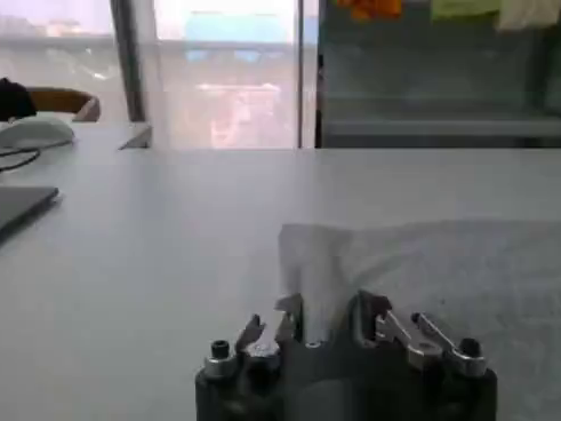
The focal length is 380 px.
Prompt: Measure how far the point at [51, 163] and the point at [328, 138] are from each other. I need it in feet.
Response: 3.6 ft

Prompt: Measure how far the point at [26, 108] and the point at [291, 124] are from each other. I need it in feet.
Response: 3.3 ft

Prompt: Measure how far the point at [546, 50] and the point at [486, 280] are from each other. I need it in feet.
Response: 5.1 ft

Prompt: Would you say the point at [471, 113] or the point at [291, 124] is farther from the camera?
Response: the point at [291, 124]

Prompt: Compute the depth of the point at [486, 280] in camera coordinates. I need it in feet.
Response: 0.8 ft

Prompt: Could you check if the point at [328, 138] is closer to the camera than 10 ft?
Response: yes

